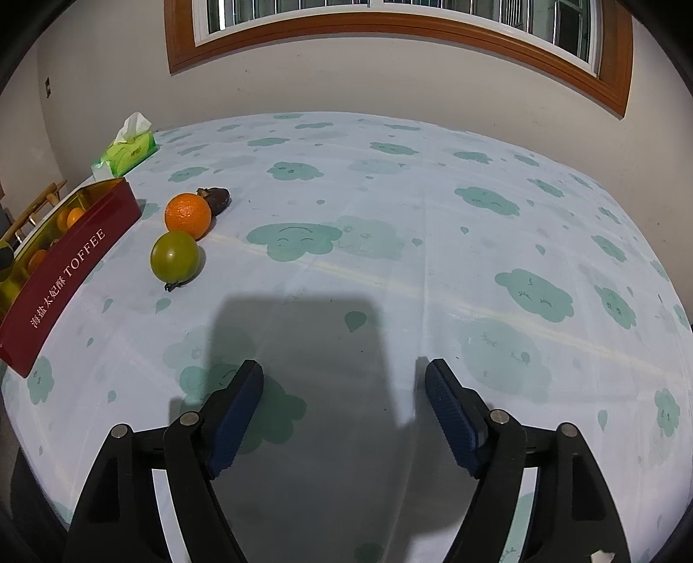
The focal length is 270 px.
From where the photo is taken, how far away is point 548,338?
0.424 ft

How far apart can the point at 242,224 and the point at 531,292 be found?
0.226 metres

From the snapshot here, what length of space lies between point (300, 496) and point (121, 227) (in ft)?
0.961

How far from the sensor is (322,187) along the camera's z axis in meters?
0.237

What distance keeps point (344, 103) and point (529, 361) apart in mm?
768

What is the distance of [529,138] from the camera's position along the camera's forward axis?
0.506 metres

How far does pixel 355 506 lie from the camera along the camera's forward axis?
8.2cm

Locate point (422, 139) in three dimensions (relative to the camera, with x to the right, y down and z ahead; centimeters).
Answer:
(12.2, -24.0, 35.1)

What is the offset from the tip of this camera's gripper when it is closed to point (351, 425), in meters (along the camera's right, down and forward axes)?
(0.002, 0.020, -0.023)

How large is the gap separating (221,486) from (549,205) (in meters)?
0.393

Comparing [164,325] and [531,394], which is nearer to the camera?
[531,394]

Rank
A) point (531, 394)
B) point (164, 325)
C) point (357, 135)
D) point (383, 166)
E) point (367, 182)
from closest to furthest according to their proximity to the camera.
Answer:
1. point (531, 394)
2. point (164, 325)
3. point (367, 182)
4. point (383, 166)
5. point (357, 135)

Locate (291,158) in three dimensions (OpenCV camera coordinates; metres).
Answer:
(-0.064, -0.165, 0.290)

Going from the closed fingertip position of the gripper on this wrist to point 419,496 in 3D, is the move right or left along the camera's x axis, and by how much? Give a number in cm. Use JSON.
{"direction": "right", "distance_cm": 3.0}

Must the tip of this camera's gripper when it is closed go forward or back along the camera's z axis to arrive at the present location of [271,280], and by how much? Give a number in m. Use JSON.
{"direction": "forward", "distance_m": 0.032}

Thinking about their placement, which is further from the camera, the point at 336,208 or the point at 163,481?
the point at 336,208

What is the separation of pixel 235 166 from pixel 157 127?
1.043 m

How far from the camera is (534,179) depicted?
29.0cm

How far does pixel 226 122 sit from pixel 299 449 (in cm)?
67.1

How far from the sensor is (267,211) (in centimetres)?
21.2

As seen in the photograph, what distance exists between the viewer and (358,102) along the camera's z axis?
603 mm

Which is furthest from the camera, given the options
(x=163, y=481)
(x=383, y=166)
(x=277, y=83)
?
(x=277, y=83)

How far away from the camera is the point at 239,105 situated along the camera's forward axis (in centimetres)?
68.2

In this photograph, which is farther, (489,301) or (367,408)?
(489,301)

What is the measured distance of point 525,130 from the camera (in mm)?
493

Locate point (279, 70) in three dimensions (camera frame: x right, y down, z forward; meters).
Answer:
(-0.194, -0.669, 0.571)

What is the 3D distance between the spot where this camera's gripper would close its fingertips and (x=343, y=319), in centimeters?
2.7
